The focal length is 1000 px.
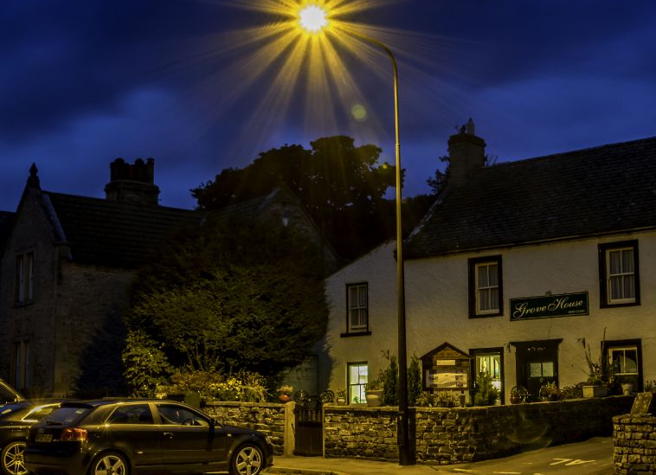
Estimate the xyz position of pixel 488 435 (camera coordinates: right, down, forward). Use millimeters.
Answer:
(3415, 4213, 21348)

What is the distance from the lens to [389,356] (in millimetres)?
33771

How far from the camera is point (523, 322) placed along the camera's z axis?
1207 inches

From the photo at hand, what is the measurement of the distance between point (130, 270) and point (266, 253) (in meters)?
8.86

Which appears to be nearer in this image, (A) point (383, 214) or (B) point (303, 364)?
(B) point (303, 364)

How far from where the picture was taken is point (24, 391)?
121 ft

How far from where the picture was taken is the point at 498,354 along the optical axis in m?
31.1

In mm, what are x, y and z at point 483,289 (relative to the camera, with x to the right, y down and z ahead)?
(4950, 1654, 31888)

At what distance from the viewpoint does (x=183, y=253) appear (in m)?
30.3

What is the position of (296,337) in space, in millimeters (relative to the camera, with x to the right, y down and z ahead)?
(-961, 3060, 30696)

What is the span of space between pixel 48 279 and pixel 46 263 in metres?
0.67

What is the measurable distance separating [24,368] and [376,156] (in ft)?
101

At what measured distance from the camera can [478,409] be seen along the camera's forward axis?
69.5 ft

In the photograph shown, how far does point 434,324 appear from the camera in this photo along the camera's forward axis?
32.8 meters

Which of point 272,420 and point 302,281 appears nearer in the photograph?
point 272,420

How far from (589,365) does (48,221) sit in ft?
65.7

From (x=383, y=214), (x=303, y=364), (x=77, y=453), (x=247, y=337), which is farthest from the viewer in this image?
(x=383, y=214)

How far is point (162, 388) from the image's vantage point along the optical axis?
2774 cm

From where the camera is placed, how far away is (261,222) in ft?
106

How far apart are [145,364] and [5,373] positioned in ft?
35.5

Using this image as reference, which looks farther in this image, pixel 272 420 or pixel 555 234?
pixel 555 234

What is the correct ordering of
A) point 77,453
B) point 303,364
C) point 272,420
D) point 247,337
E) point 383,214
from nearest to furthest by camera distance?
1. point 77,453
2. point 272,420
3. point 247,337
4. point 303,364
5. point 383,214

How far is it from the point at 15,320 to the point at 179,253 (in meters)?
11.0
